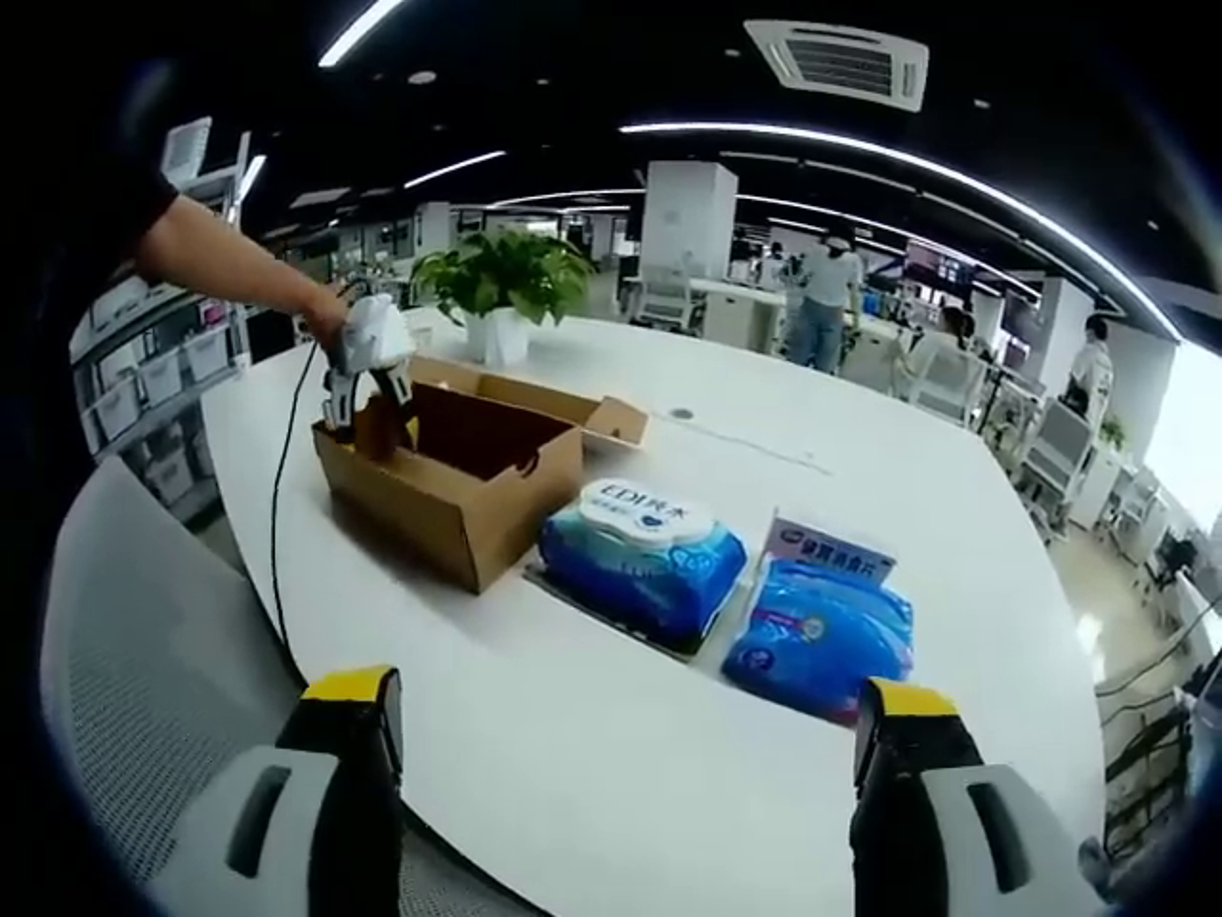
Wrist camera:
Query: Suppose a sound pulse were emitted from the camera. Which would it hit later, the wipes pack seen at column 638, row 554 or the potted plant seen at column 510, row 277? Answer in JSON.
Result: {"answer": "the potted plant"}
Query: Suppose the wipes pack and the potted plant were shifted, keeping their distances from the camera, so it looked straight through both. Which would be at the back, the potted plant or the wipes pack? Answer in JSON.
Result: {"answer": "the potted plant"}
